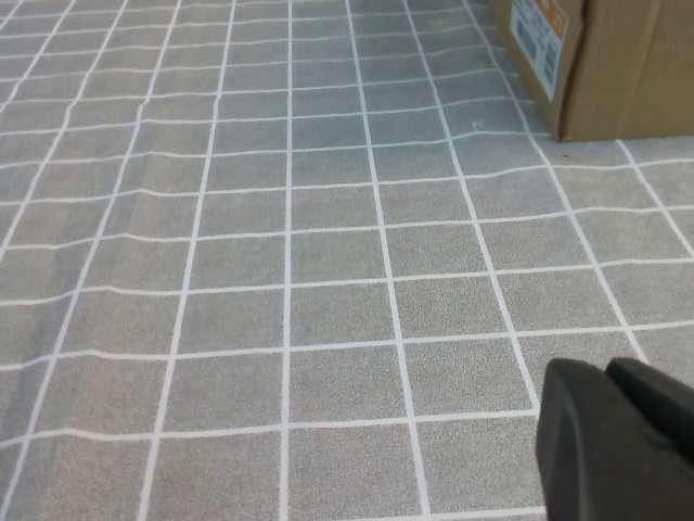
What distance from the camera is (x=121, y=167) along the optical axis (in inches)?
15.23

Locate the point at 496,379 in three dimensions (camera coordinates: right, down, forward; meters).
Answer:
(0.061, 0.042, 0.264)

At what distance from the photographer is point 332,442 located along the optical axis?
247 millimetres

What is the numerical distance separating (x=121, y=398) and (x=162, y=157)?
6.93 inches

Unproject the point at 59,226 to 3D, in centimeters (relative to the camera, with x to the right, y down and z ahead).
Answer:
(-14.9, -2.6, 34.9)

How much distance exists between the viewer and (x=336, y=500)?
230mm

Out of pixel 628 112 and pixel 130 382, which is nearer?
pixel 130 382

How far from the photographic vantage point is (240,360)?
0.277 m

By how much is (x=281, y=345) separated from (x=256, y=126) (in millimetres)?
184

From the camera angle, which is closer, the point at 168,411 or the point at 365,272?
the point at 168,411

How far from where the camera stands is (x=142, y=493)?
235 millimetres

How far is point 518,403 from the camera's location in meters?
0.256

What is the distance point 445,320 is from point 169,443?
4.91 inches

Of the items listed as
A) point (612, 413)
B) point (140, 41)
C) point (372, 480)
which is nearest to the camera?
point (612, 413)

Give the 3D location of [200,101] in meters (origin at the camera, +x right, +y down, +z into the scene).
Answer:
(-0.096, -0.116, 0.441)

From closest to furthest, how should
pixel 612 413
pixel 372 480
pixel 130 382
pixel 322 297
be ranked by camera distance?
pixel 612 413, pixel 372 480, pixel 130 382, pixel 322 297

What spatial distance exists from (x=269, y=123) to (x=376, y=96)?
76 millimetres

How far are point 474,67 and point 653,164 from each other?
14.9 cm

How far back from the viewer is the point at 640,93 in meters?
0.367

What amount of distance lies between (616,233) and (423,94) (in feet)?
0.555

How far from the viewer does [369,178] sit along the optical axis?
1.214ft

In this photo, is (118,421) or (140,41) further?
(140,41)

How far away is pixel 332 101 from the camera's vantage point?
43.5 centimetres
